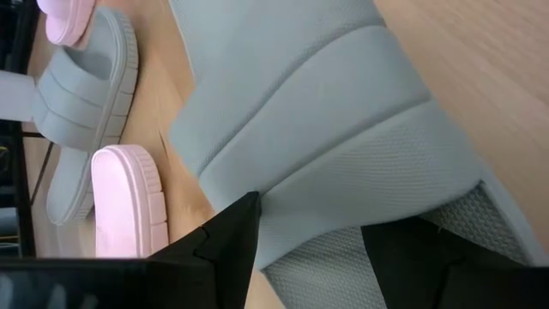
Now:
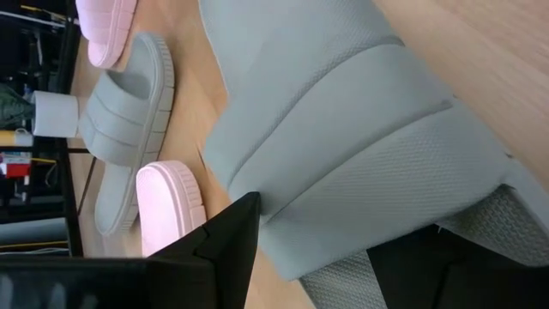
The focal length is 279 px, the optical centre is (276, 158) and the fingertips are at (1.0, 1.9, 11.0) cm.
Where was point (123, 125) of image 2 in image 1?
[79, 106]
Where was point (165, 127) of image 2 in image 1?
[127, 111]
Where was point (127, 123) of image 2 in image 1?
[84, 103]
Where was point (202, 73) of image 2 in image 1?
[167, 55]
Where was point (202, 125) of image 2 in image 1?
[165, 110]
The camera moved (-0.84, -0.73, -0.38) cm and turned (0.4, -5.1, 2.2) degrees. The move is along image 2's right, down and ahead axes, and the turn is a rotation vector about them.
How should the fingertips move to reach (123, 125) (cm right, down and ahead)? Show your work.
In image 1: (79, 106)
Lens distortion: small, but there's too little parallax to triangulate reliably
Estimated depth ≈ 27.3 cm
Right of the camera ≈ -15.2 cm
Down from the camera ≈ -3.2 cm
Offset = (right, down, depth) - fingertips = (-15.2, -3.2, 27.3) - (1.0, 1.9, 11.0) = (-16.2, -5.1, 16.3) cm
Is that point where the fingertips would close? no
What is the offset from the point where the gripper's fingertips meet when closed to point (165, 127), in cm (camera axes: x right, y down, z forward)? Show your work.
In image 1: (127, 111)
Lens distortion: small
Corrected for the turn = (127, 111) rotated by (-0.4, 5.1, -2.2) degrees = (156, 120)
Disparity in x = 156 - 165 = -9 px, too small to triangulate
Estimated depth ≈ 29.8 cm
Right of the camera = (x - centre x) · depth / focal length = (165 - 276) · 29.8 / 279 = -11.9 cm
Down from the camera = (y - centre y) · depth / focal length = (127 - 158) · 29.8 / 279 = -3.3 cm
Offset = (right, down, depth) - fingertips = (-11.9, -3.3, 29.8) - (1.0, 1.9, 11.0) = (-12.9, -5.2, 18.8) cm
Is that point where the fingertips would close? no
